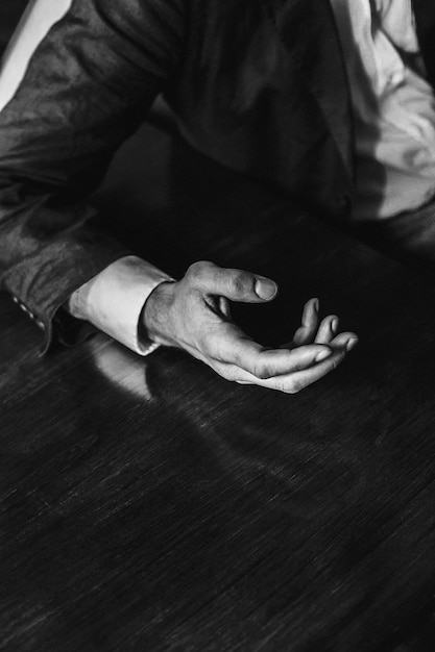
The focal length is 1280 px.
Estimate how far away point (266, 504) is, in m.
0.981
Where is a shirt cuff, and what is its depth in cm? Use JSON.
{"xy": [119, 300], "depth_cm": 112.9}
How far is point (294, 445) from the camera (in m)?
1.019
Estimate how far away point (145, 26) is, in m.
1.174
